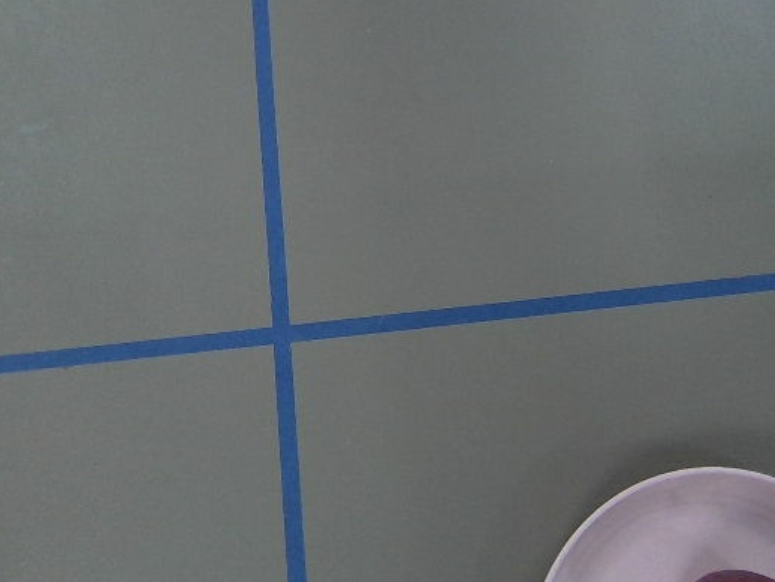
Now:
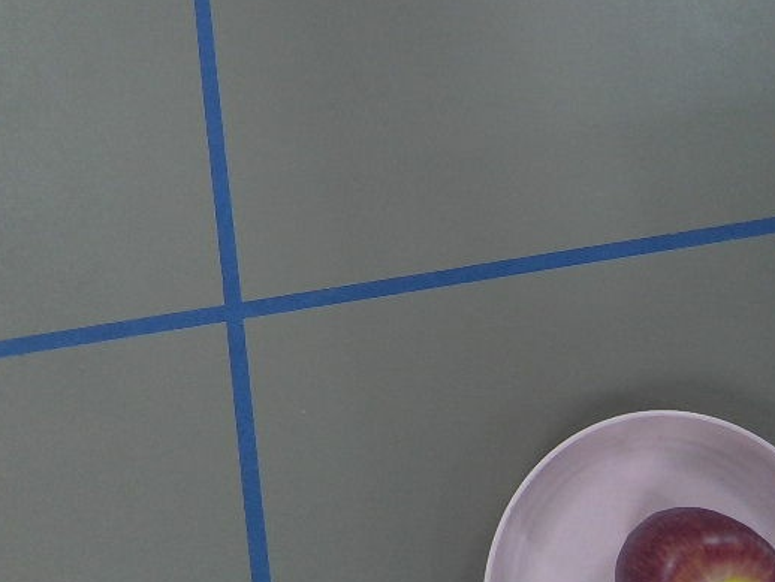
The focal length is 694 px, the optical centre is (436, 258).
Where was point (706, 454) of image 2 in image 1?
[764, 513]
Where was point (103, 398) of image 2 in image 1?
[146, 417]
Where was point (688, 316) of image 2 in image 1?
[751, 366]
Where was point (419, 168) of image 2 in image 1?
[478, 195]
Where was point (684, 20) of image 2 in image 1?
[762, 51]
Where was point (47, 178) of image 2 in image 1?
[96, 186]
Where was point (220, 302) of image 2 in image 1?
[268, 324]
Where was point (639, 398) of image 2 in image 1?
[695, 449]
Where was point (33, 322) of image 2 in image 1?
[78, 334]
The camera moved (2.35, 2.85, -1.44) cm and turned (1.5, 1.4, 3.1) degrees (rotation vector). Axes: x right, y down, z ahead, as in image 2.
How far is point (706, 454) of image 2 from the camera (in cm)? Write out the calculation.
Match in image 1: (764, 513)
Lens distortion: small
With the camera's turn undone = (764, 513) rotated by (-1.5, -1.4, -3.1) degrees = (760, 513)
Shift in y = 513 - 454 = 59 px
Pixels from centre = 513 - 258 = 255 px
Depth = (focal length * move down - pixels from centre * move ahead) / shift = (694 * 2.85 - 255 * (-1.44)) / 59 = (1977.9 - (-367.2)) / 59 = 2345.1 / 59 = 39.7 cm
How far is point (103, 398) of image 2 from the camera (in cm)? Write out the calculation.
Match in image 1: (146, 417)
Lens distortion: small
With the camera's turn undone = (146, 417) rotated by (-1.5, -1.4, -3.1) degrees = (134, 454)
Shift in y = 454 - 398 = 56 px
Pixels from centre = 454 - 258 = 196 px
Depth = (focal length * move down - pixels from centre * move ahead) / shift = (694 * 2.85 - 196 * (-1.44)) / 56 = (1977.9 - (-282.24)) / 56 = 2260.14 / 56 = 40.4 cm
